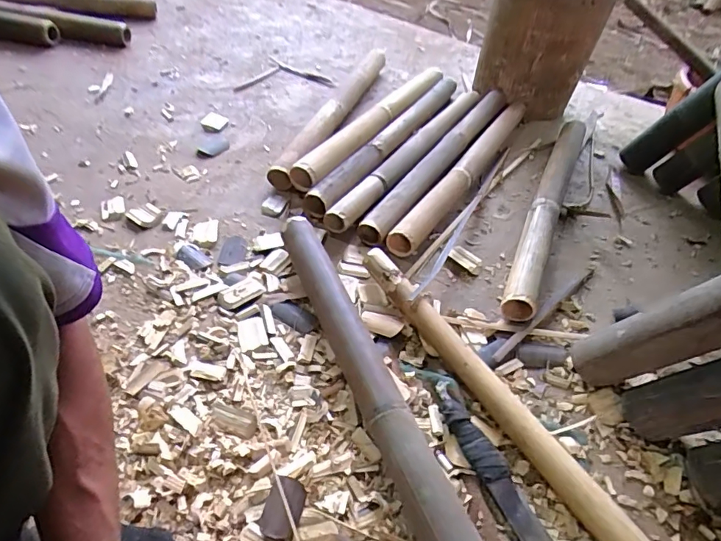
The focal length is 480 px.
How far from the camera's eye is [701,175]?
0.950 metres

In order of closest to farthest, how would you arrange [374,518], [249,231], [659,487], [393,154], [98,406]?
[98,406] → [374,518] → [659,487] → [249,231] → [393,154]

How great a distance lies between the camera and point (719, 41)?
7.241 feet

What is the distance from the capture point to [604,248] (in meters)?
0.854

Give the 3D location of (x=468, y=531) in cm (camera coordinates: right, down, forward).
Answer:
(10.4, 25.2, 45.9)

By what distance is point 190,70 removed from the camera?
121.4cm

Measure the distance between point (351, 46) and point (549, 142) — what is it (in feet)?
2.236

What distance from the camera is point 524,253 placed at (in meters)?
0.764

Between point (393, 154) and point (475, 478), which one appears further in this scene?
point (393, 154)

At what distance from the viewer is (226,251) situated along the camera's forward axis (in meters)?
0.777

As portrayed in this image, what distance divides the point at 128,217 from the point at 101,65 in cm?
60.2

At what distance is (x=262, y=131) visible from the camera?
1.045 meters

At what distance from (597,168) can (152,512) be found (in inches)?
40.63

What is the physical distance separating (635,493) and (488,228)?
1.548ft

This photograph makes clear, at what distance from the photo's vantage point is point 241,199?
2.879 ft

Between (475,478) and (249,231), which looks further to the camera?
(249,231)

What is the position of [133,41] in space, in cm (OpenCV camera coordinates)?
(-60.8, -61.4, 127.4)

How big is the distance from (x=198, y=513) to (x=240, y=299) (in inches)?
11.41

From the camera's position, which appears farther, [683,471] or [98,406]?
[683,471]

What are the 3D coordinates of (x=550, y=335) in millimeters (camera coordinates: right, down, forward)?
(281, 96, 702)

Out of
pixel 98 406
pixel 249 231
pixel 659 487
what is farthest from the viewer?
pixel 249 231

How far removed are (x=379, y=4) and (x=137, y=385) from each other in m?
2.039

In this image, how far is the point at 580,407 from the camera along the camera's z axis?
0.634m
